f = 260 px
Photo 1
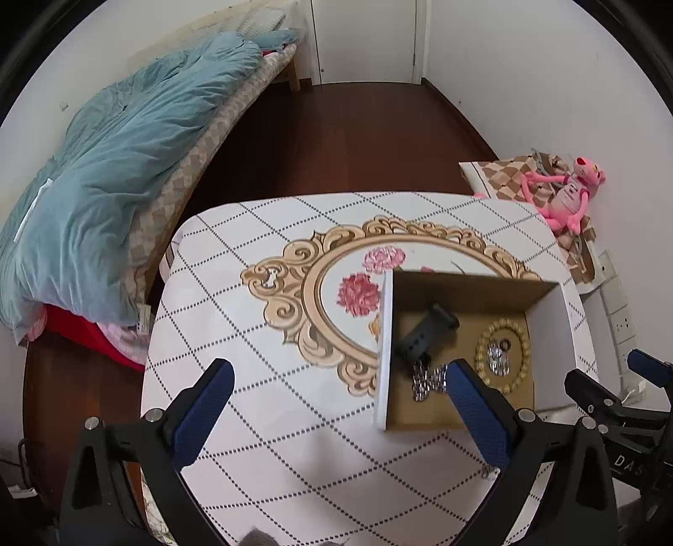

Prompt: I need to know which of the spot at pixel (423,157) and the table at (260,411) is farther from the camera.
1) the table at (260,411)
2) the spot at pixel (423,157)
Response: 2

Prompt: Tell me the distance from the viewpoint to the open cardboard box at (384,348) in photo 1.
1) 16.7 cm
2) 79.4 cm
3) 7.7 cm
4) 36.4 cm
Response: 1

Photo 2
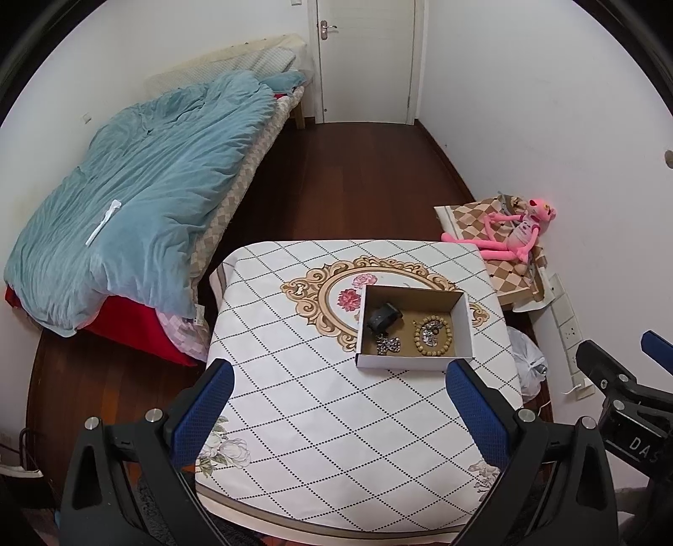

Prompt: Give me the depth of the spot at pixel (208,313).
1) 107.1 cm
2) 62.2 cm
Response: 2

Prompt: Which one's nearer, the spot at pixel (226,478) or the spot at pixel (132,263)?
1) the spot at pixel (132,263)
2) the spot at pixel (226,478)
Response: 2

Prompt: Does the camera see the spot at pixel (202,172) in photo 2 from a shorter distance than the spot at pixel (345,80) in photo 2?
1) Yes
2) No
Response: 1

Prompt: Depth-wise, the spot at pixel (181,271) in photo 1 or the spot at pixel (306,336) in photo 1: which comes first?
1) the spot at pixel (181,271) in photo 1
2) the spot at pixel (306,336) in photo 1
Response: 2

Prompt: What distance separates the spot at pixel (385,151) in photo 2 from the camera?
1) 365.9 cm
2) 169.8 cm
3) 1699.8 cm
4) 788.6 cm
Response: 2

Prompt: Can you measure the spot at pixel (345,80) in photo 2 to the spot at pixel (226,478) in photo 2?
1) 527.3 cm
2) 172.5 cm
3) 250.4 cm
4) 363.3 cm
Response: 3

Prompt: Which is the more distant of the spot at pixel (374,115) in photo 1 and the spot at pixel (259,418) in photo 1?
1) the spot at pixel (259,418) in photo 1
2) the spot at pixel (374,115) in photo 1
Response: 2

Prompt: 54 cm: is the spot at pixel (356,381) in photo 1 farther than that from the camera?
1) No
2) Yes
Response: 1

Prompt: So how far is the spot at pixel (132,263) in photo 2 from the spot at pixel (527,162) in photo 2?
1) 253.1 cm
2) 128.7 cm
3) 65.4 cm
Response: 2

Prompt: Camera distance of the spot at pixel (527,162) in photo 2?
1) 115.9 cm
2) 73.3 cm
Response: 2

